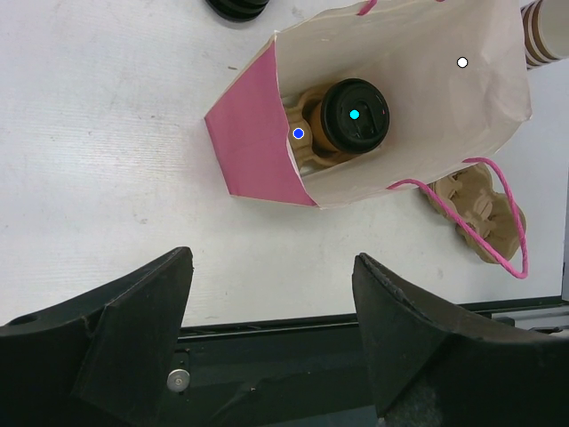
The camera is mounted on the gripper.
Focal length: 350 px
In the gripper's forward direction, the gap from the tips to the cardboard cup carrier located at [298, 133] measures 28.9 cm.
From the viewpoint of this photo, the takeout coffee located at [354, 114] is 40.3 cm away.
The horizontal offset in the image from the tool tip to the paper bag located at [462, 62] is 16.8 cm right.
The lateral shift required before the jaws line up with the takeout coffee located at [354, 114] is 8.4 cm right.
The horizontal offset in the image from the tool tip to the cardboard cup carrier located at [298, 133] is 2.1 cm right.
